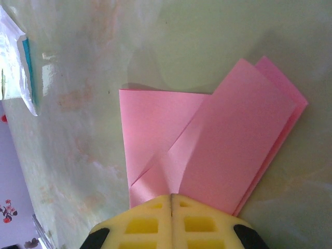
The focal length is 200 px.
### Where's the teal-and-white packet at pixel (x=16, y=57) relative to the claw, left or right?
Left.

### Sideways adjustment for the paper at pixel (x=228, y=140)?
Right: 1.8 centimetres.

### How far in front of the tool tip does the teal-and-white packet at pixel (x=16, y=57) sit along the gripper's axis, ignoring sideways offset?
18.2 centimetres.

